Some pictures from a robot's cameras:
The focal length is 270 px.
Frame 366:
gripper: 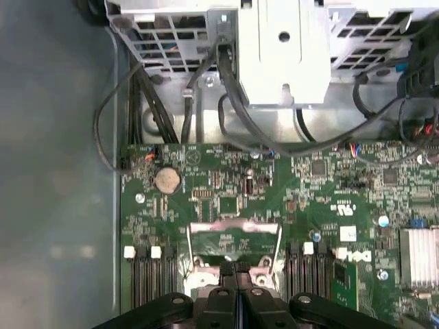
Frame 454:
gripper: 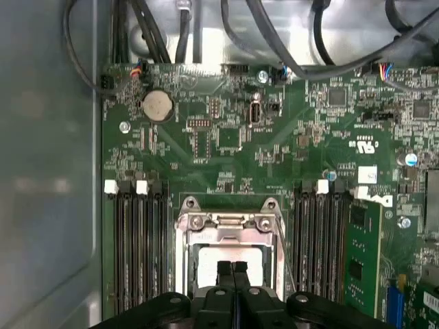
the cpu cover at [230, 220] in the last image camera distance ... 18 centimeters
